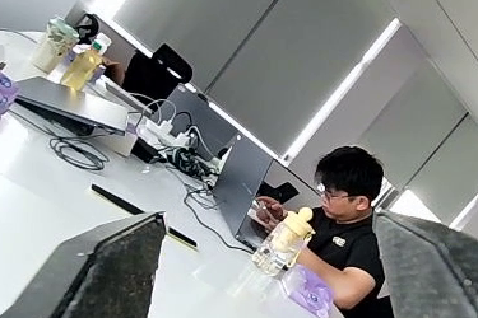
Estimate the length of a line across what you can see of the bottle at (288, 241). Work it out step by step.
Real size ≈ 7.5 cm
Opposite edges: (274, 230), (300, 250)
Size in the image = √((300 − 274)² + (250 − 230)²) = 33 px
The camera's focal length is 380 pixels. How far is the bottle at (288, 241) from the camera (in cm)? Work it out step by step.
Distance from the camera = focal length × real size / size in the image = 380 × 7.5 / 33 = 86.4 cm
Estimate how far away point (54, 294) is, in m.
0.060
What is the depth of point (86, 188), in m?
0.620
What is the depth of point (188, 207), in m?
0.930
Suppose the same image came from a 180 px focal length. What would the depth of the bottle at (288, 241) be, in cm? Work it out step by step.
Distance from the camera = focal length × real size / size in the image = 180 × 7.5 / 33 = 40.9 cm
